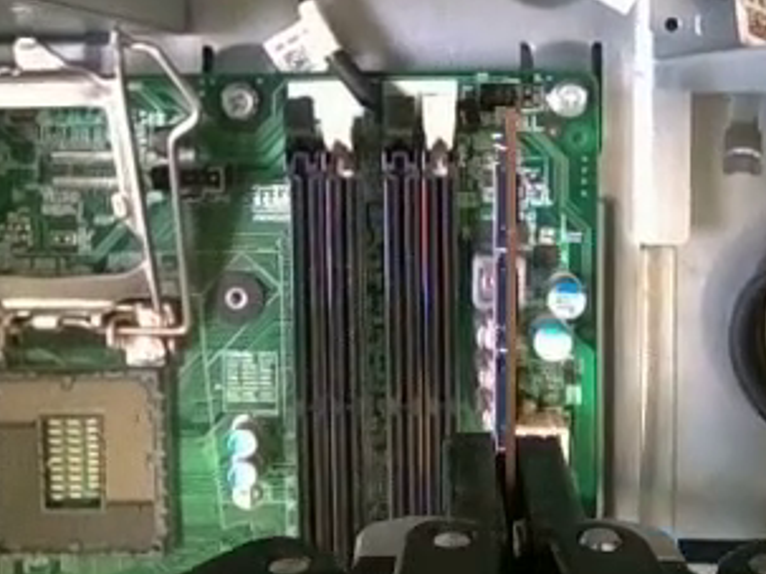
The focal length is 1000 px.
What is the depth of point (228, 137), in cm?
22.0
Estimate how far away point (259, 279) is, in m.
0.222
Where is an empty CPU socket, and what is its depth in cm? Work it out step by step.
Location: (69, 464)
Endpoints: (74, 375), (74, 549)
Size in pixels = 549 − 375 = 174 px
Actual size ≈ 4.0 cm
Depth = focal length × actual size ÷ size in pixels = 1000 × 4.0 ÷ 174 = 23.0 cm
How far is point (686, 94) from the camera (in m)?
0.224
